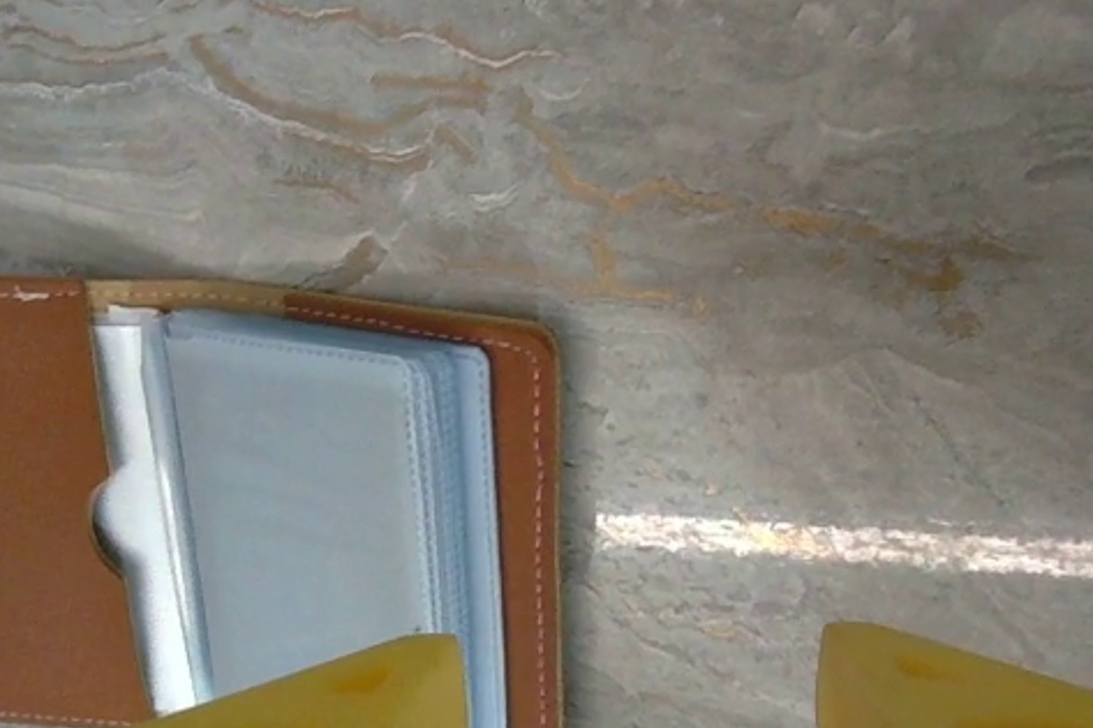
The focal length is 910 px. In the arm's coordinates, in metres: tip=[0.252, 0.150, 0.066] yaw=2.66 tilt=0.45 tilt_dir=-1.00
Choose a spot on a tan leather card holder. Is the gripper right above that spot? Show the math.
Tan leather card holder: pixel (5, 595)
Spot straight below the gripper: (773, 479)
Error right in the picture ≈ -0.168 m
Error up in the picture ≈ -0.044 m
Picture right, in the arm's axes = (cos(yaw), sin(yaw)) = (cos(2.66), sin(2.66)) = (-0.886, 0.463)
Picture up, in the arm's axes = (-sin(yaw), cos(yaw)) = (-0.463, -0.886)
Move = error right × picture right + error up × picture up = -0.168 × (-0.886, 0.463) + (-0.044) × (-0.463, -0.886) = (0.169, -0.039) m
Target = tip + move = (0.252, 0.150) + (0.169, -0.039) = (0.421, 0.111) m
Length of the move = √(0.169² + (-0.039)²) = 0.173 m
Lined up (within 0.02 m)? 0.173 ≥ 0.02, so no
